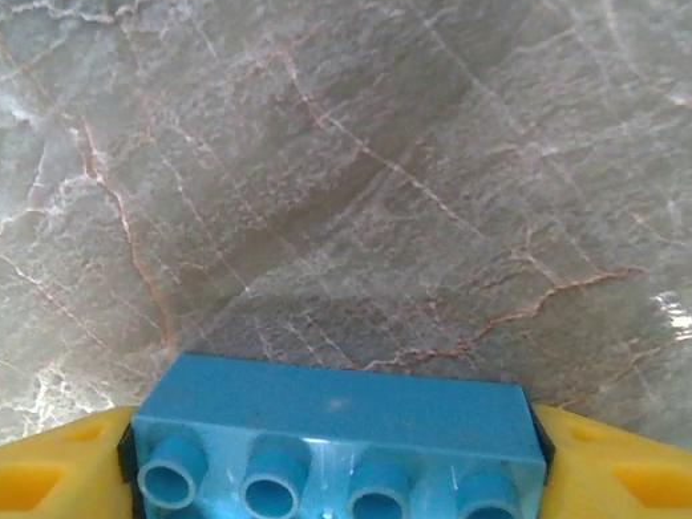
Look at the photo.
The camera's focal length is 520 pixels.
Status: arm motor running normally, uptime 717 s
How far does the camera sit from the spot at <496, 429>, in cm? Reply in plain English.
The range from the camera to the spot at <496, 429> is 8.3 centimeters.
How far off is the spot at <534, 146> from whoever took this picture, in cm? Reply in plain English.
Seen from the camera, the spot at <534, 146> lies at a depth of 7.8 centimeters.
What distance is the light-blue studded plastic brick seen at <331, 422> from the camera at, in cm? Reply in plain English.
From the lens, the light-blue studded plastic brick seen at <331, 422> is about 8.3 centimeters away.
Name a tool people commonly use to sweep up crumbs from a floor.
A broom
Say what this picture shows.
The picture shows a gripper holding a blue studded toy brick over a veined grey stone-like surface.
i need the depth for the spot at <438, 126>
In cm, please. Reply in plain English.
The camera is separated from the spot at <438, 126> by 7.8 centimeters.
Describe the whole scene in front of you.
A blue plastic toy brick with round hollow studs is held between two yellow gripper fingers at the bottom of the view. Behind it is a grey, stone-like surface crossed by white and rusty-brown veins. Nothing else is resting on the surface in view.
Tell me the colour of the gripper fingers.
The gripper fingers are yellow.
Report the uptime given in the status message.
The uptime is 717 s.
